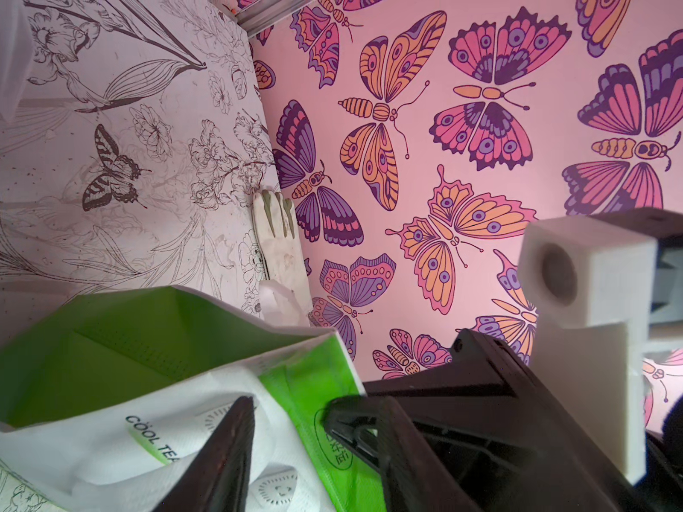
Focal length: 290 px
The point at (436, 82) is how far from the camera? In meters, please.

Approximately 0.518 meters.

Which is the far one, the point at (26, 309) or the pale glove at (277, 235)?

The pale glove at (277, 235).

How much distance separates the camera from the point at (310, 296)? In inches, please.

Approximately 25.5 inches.

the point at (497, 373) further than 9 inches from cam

No.

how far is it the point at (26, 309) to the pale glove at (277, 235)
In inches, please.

Approximately 14.2 inches.

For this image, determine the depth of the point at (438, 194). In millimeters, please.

Approximately 557 millimeters.

